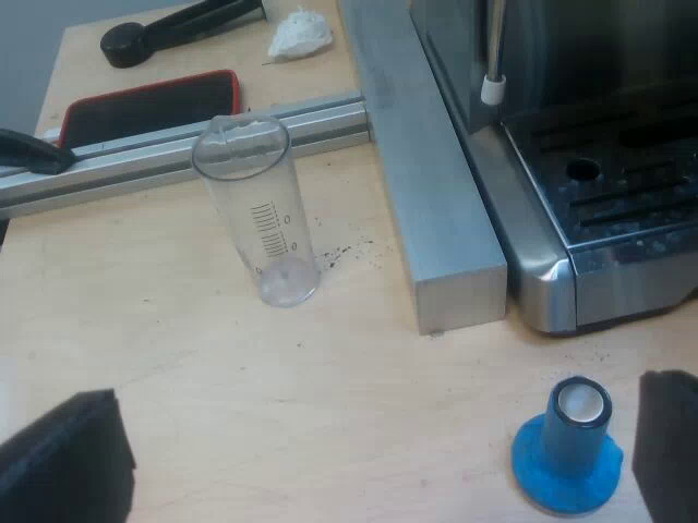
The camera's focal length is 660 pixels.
I want to know how far the surface at 610,112 is from the metal rail at 142,147. (in centimeters) Answer: 32.9
I want to know how far the surface at 510,426 is from the surface at 205,49. (in centimeters) Answer: 45.5
I want to know how far the surface at 248,58 is from the surface at 671,45. (in centimeters) Answer: 35.6
I want to know how far the surface at 71,143 is from the surface at 344,281. (in centimeters) Answer: 26.4
Camera-to-metal rail at 142,147 range? (in centimeters) Answer: 50.0
what is distance of the surface at 248,58 to the camera
(in centimeters) Answer: 60.0
quick q: the surface at 610,112 farther from cam than the surface at 71,143? Answer: No
